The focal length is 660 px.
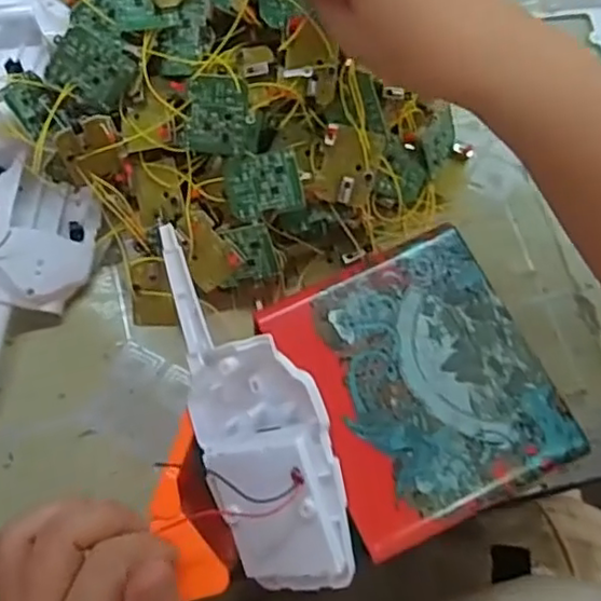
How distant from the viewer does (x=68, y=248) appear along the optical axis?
1.258ft

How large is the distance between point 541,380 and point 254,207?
0.16 meters

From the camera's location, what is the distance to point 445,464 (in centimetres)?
30.5

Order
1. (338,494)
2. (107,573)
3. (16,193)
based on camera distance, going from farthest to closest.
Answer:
(16,193) > (338,494) > (107,573)

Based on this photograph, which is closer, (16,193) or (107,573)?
(107,573)

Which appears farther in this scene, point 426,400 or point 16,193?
point 16,193

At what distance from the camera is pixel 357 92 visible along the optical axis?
0.36 metres

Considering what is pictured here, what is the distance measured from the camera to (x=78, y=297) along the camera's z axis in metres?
0.40

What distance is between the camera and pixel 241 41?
356 mm

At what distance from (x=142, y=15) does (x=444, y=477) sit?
0.902 ft

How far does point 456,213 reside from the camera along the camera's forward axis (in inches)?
17.03

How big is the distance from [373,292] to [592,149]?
0.11 metres

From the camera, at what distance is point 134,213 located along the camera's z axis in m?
0.40

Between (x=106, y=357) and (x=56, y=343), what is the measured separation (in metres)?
0.03

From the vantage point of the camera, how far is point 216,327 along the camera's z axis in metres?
0.40

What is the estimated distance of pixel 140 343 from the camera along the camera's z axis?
39.8 centimetres

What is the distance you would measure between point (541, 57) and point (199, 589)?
10.42 inches

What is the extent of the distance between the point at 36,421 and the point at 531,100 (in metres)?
0.31

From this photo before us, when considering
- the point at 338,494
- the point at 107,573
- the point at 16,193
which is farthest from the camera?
the point at 16,193

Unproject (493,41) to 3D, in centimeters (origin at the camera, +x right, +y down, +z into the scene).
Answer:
(7.6, -10.5, 26.8)

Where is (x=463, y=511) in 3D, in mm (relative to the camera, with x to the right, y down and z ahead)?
(67, 88, 303)

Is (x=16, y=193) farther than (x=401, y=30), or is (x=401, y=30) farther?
(x=16, y=193)

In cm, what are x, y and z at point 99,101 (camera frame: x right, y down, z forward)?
(-11.5, -11.4, 36.1)
